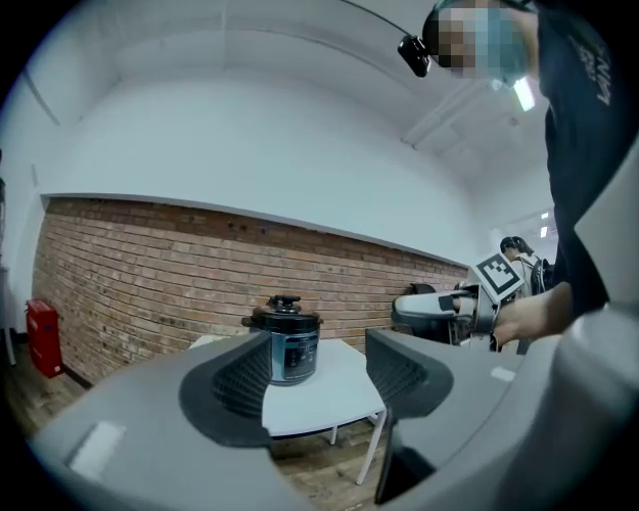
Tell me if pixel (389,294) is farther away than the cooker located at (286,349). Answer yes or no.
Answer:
Yes
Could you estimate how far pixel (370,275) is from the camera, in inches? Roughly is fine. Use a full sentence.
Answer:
Pixel (370,275) has a depth from the camera of 43 inches.
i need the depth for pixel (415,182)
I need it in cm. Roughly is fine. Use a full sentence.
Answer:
From the lens, pixel (415,182) is about 135 centimeters away.
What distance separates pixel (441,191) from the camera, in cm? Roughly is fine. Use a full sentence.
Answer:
In camera coordinates, pixel (441,191) has a depth of 157 centimeters.
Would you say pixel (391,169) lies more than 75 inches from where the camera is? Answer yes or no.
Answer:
No
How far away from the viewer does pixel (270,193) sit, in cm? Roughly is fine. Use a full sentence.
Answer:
In camera coordinates, pixel (270,193) has a depth of 79 centimeters.
